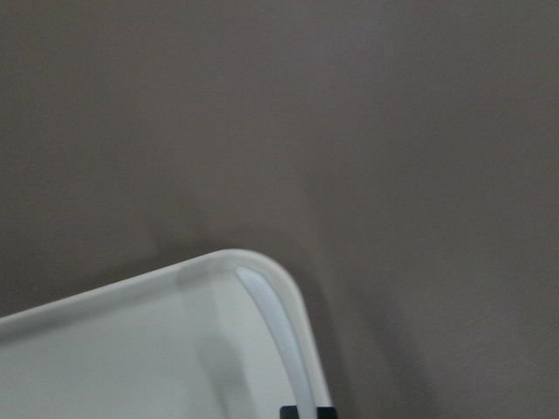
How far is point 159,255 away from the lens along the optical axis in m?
0.181

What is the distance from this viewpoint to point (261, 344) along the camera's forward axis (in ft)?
0.581

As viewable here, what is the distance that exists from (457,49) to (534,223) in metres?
0.092

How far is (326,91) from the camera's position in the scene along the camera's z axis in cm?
19.3

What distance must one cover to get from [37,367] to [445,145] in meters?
0.209

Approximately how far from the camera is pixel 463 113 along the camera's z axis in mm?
196

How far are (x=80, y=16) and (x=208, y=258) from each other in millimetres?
129

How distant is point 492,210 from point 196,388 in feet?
0.516

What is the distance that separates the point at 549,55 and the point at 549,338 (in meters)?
0.137

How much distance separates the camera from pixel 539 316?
0.619 feet

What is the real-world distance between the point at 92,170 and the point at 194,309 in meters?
0.078

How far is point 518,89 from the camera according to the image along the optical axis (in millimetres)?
198

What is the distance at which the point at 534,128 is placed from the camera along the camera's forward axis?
19.7 centimetres

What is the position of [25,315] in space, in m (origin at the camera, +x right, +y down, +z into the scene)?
(-0.109, 0.045, 0.174)

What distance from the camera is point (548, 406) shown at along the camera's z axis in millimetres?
184

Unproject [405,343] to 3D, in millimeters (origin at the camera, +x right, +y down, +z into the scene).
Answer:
(57, 59, 183)

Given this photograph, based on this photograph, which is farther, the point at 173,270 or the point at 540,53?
the point at 540,53

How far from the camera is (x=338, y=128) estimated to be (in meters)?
0.191

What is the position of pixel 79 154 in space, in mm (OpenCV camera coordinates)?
(-91, -26, 184)
